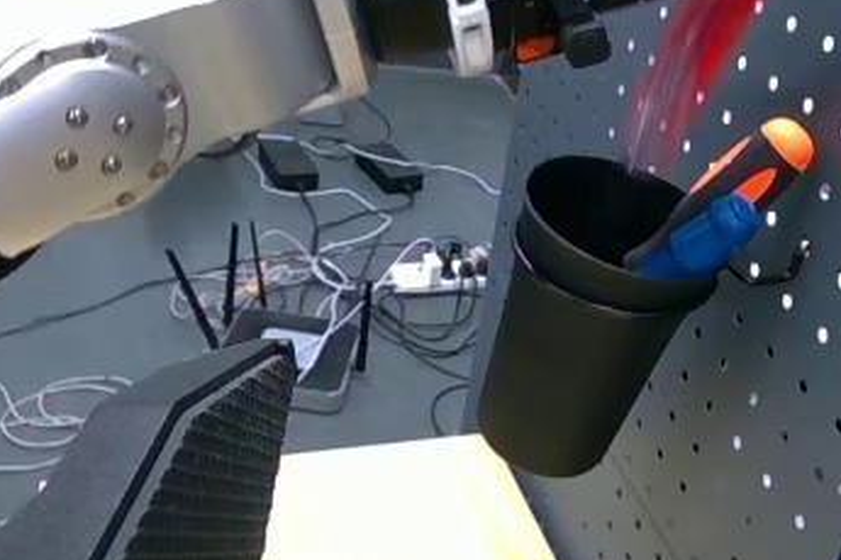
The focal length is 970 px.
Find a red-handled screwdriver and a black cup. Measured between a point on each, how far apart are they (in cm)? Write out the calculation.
Red-handled screwdriver: at (700, 57), depth: about 33.1 cm
Black cup: at (581, 320), depth: about 32.9 cm
Offset across the image: about 10.0 cm
Depth offset = 33.1 - 32.9 = 0.2 cm
Straight-line distance = sqrt(offset across the image^2 + depth offset^2) = sqrt(10.0^2 + 0.2^2) = 10.0 cm
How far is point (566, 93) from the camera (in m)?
0.543
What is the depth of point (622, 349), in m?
0.336
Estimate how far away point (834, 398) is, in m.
0.331
